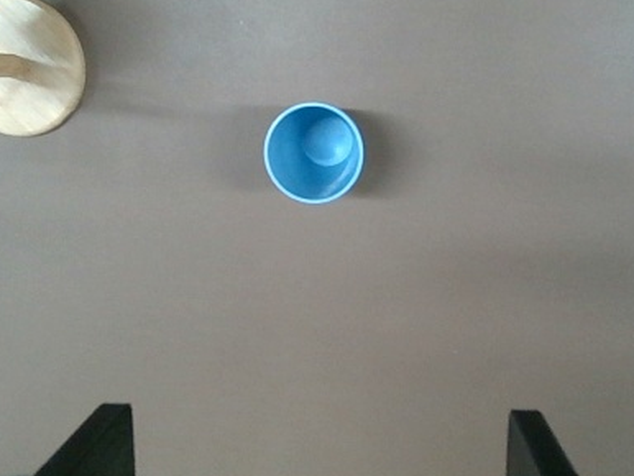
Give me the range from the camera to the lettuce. This photo doesn't show any lettuce.
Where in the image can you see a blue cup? [316, 153]
